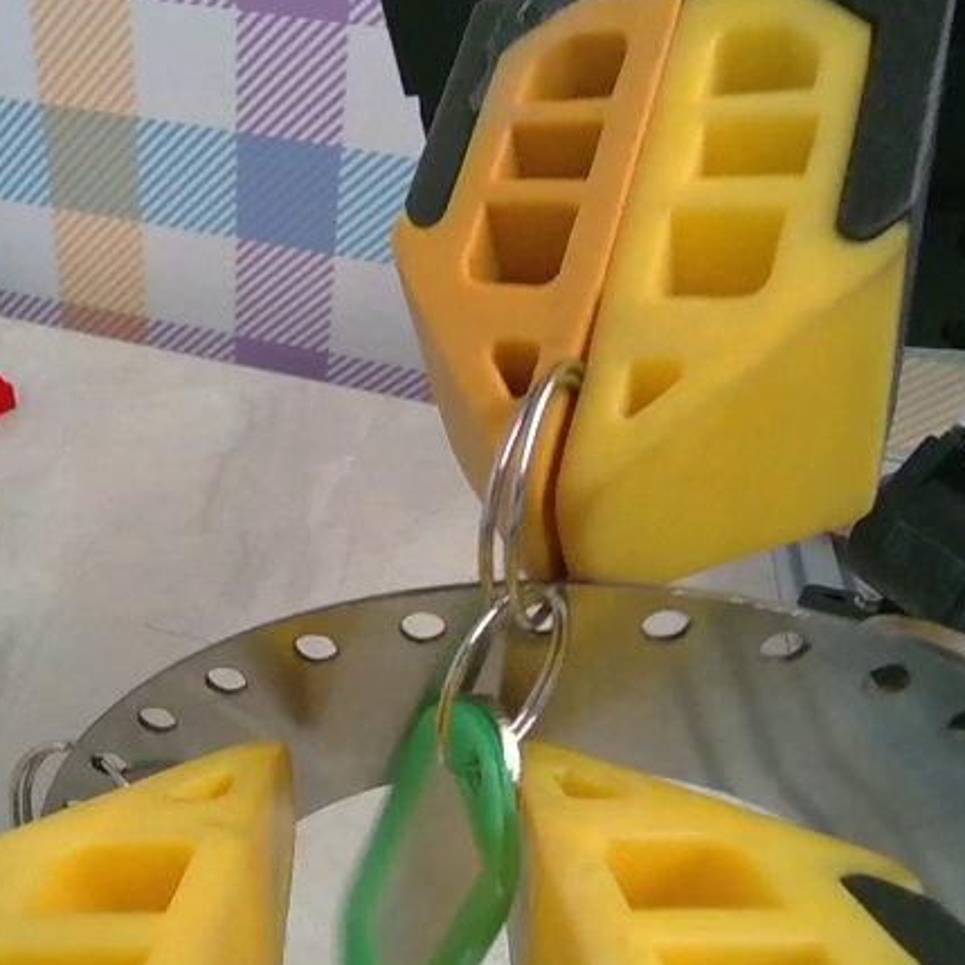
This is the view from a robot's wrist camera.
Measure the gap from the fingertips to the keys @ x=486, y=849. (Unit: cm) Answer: Roughly 1.2 cm.
